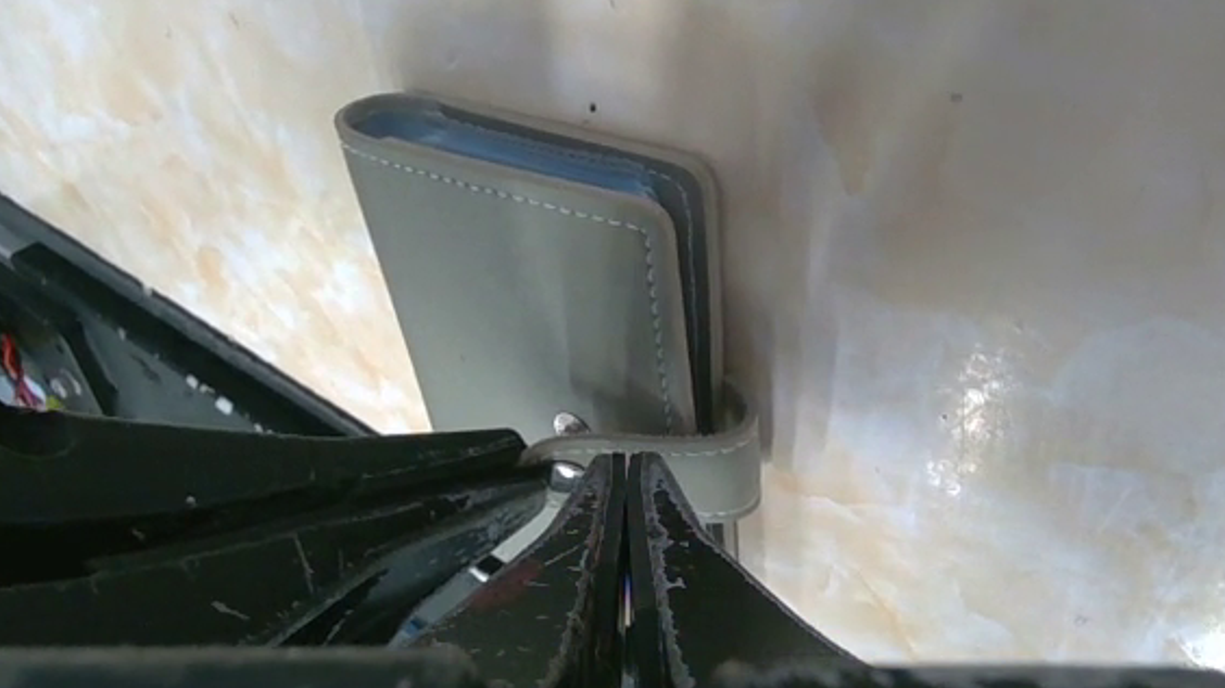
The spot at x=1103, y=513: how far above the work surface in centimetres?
0.0 cm.

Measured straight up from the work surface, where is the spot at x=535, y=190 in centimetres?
1.6 cm.

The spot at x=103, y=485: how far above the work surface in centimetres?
8.9 cm.

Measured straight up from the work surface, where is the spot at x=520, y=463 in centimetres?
3.6 cm.

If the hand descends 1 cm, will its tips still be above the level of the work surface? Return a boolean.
True.

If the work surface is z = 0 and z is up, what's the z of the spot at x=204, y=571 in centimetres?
8.7 cm.

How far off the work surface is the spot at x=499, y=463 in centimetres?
4.0 cm.

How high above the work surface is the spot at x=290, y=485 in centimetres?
7.1 cm.

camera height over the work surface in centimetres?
10.9 cm.

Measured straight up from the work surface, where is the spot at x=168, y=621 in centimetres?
9.3 cm.

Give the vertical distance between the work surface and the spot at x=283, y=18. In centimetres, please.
0.0 cm.

